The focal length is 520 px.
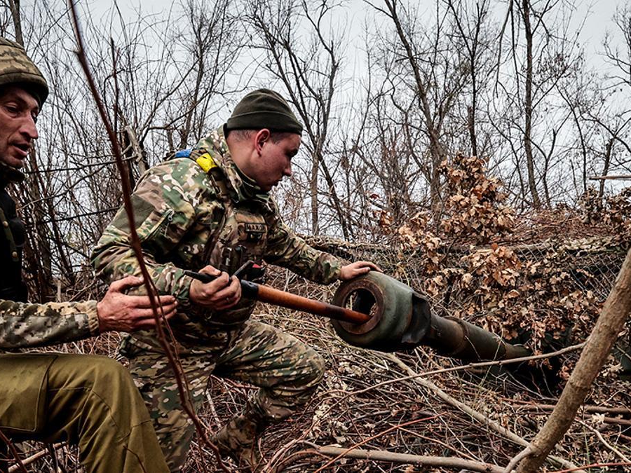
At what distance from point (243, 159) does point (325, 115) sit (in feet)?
36.9

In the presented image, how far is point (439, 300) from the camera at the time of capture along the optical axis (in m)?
4.99

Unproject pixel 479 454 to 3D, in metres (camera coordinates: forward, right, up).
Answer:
(3.39, 1.06, -1.41)

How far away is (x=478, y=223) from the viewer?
15.6 feet

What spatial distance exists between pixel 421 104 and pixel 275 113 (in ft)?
33.8

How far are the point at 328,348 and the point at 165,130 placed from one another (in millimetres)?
5351

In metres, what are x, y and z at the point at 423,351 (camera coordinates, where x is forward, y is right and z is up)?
(4.63, 0.95, -1.02)

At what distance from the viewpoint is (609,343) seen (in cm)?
116

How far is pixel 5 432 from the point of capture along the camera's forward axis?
6.02ft

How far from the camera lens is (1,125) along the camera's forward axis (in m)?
2.13

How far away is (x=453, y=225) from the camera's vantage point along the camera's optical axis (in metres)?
4.85

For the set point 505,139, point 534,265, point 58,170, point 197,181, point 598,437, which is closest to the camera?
point 197,181

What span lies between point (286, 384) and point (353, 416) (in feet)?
3.09

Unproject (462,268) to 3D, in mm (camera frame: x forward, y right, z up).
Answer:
(5019, 1408, -302)

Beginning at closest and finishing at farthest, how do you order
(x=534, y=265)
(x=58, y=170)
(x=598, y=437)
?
(x=598, y=437) < (x=534, y=265) < (x=58, y=170)

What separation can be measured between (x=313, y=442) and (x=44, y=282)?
10.7ft

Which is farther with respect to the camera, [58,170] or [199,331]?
[58,170]

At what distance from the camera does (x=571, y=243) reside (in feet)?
15.9

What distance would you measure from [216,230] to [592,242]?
3656 mm

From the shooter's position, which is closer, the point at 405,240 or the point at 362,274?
the point at 362,274

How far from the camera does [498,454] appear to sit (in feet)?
11.2

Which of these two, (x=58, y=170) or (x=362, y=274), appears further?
(x=58, y=170)

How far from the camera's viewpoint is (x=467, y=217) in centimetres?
476
